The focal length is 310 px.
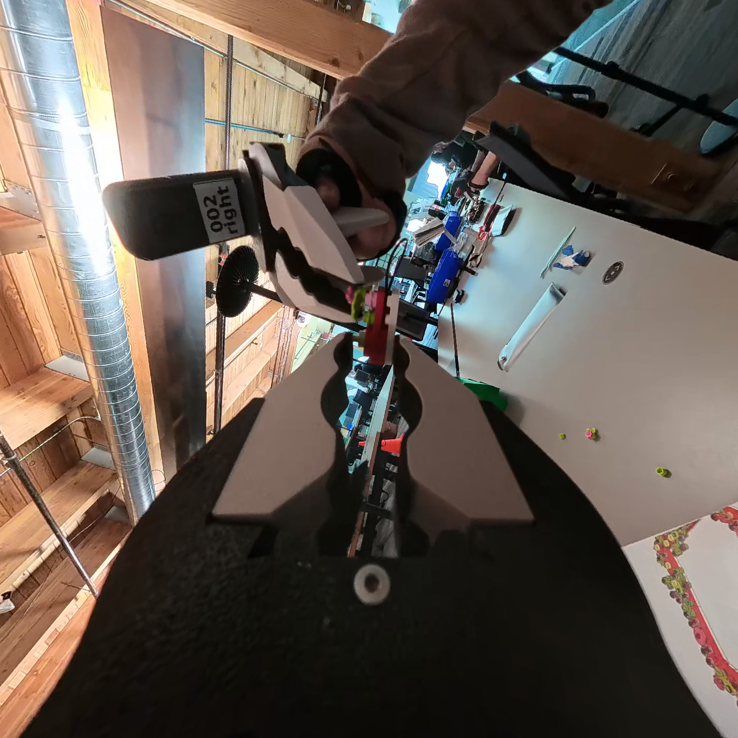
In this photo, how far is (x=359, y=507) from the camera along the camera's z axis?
850 millimetres

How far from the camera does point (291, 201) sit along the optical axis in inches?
5.80

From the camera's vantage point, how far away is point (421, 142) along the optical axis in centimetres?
23.9

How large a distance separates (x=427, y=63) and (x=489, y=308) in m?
0.902

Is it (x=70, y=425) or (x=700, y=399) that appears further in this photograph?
(x=70, y=425)

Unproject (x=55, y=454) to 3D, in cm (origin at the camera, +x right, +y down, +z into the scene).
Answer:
(-290.9, 79.7, 287.3)

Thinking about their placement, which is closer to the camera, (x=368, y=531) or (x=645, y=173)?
(x=645, y=173)

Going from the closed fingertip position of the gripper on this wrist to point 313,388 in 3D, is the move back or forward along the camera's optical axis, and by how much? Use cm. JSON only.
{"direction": "back", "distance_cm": 5.3}

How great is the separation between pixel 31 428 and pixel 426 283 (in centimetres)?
330.4

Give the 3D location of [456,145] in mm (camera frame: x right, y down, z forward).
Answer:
(628, -1602, 2223)

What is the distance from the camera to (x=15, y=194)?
1851 millimetres

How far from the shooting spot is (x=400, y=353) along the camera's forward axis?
11.9 cm

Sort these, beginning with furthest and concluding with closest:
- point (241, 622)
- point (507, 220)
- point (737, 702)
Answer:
point (507, 220) → point (737, 702) → point (241, 622)

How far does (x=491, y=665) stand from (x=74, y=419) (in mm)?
4003

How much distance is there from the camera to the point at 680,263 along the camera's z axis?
14.06 inches

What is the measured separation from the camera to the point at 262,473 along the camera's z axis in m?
0.072

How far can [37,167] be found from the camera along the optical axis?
1.363 m

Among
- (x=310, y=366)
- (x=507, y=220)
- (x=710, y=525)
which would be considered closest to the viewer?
(x=310, y=366)

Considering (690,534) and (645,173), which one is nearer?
(690,534)

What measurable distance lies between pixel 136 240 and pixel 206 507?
0.671ft

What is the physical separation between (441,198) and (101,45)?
2755 millimetres

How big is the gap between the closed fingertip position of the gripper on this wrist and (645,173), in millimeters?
1811

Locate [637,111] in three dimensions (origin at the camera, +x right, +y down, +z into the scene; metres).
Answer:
(1.580, -1.513, 1.820)

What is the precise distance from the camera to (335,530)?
49.6 cm

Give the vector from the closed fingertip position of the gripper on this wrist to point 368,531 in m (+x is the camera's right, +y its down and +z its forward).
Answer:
(-0.004, 1.011, 1.750)

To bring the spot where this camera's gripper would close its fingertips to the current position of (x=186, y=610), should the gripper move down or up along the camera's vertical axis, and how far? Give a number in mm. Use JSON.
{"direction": "down", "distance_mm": 51}

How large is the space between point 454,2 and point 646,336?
377 millimetres
